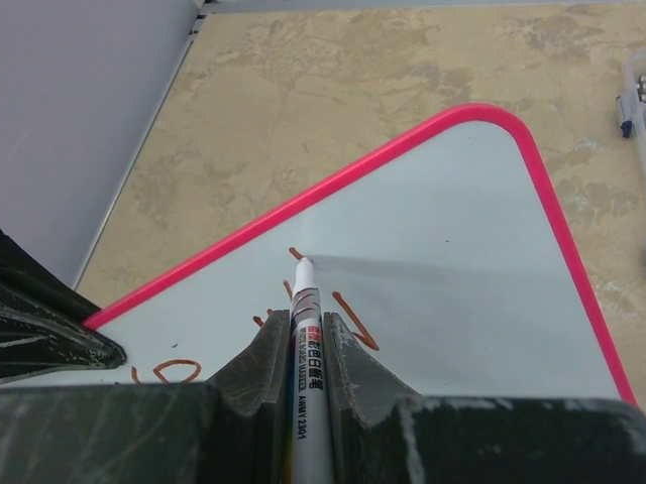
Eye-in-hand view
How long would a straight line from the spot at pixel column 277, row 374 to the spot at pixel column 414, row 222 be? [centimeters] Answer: ~11.3cm
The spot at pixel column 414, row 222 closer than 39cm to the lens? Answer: yes
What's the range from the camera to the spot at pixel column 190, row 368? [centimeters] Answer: ~22.3cm
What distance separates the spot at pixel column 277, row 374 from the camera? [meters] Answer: ~0.088m
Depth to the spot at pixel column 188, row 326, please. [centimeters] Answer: ~21.1cm
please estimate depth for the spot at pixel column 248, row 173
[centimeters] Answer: ~52.8cm
